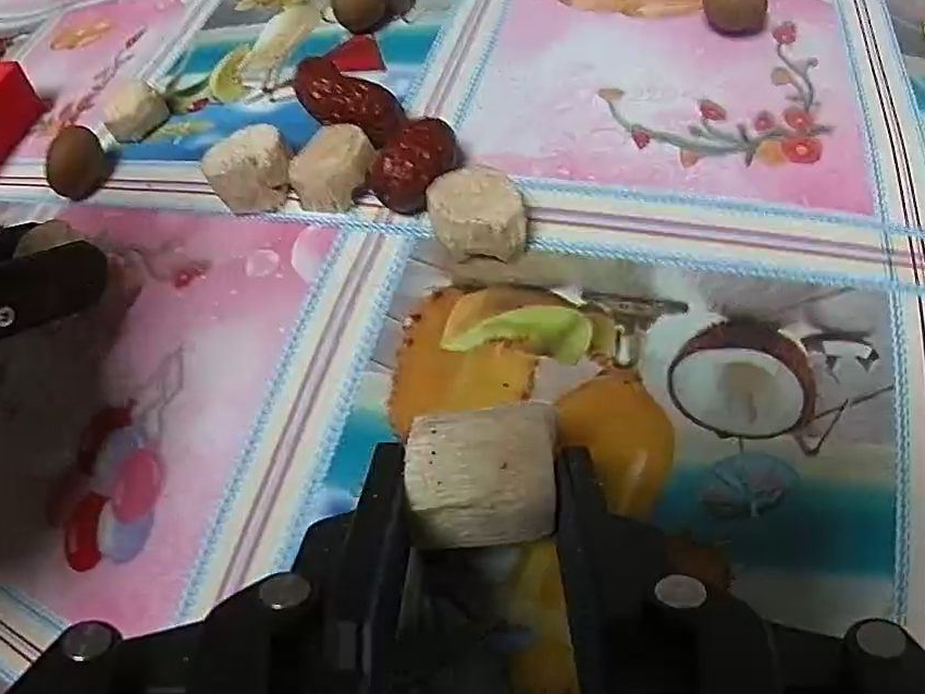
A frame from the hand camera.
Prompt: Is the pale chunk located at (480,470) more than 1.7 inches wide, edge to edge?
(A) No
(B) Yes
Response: A

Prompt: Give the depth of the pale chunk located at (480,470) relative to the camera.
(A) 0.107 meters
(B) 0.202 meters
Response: A

